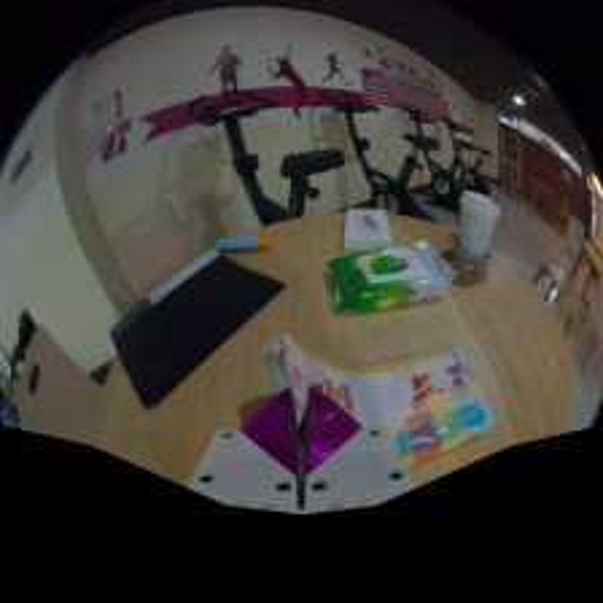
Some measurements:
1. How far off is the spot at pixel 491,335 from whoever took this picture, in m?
Its depth is about 0.281m.
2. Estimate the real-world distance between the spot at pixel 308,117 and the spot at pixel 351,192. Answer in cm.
Around 101.2cm.
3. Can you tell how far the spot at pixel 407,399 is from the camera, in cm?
Approximately 23.3cm.
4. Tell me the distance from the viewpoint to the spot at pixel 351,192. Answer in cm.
240.2cm or so.
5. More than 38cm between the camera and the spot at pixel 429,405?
Nope.
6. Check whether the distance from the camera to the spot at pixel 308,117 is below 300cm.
Yep.
